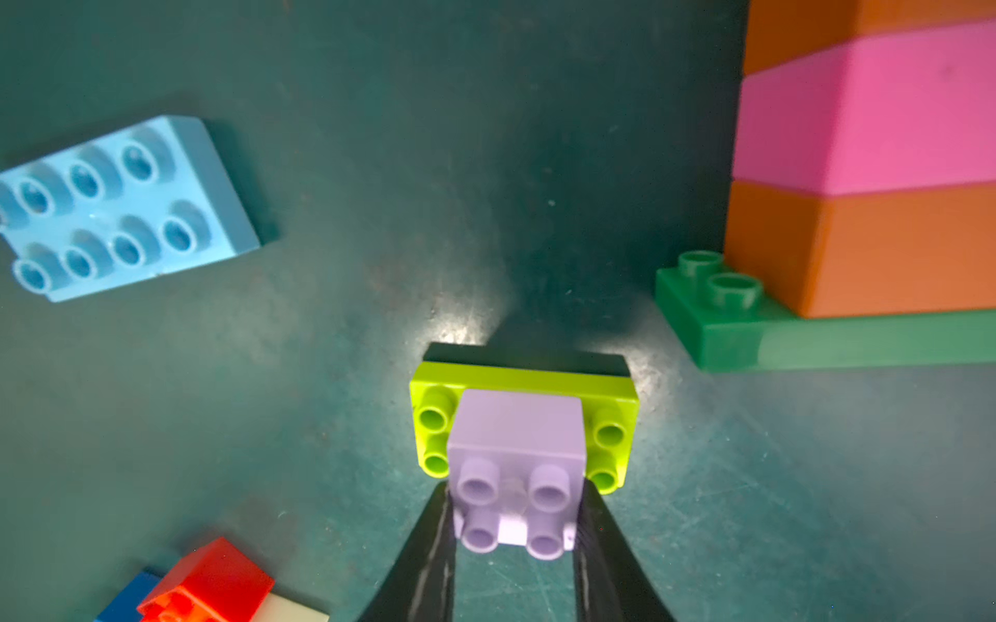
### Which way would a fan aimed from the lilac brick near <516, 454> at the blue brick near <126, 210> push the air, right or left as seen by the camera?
Left.

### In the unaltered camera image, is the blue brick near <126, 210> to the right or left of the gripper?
Left.

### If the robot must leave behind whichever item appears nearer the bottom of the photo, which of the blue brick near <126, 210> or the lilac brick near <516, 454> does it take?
The blue brick.

